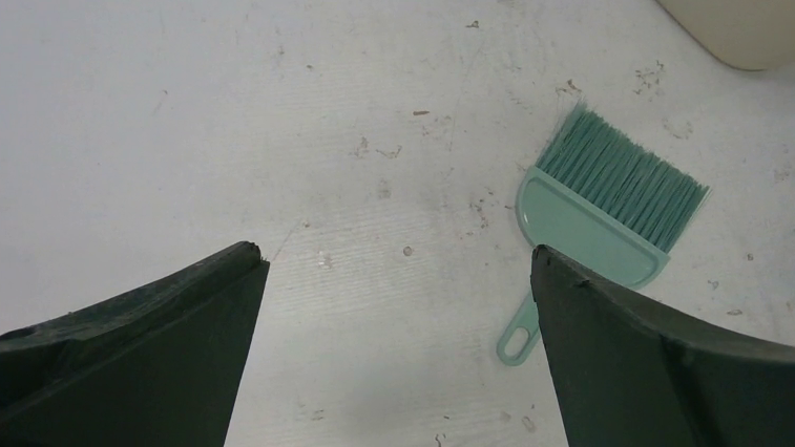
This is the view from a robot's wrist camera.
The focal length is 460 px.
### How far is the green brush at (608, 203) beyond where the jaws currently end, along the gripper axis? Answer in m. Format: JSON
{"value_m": 0.139}

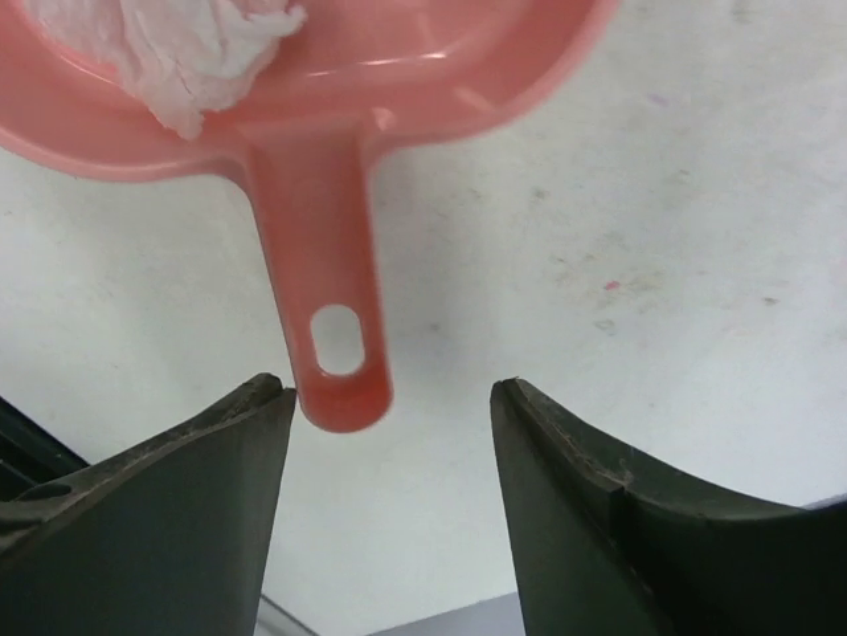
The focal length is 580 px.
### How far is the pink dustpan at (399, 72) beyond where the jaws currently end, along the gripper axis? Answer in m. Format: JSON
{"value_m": 0.057}

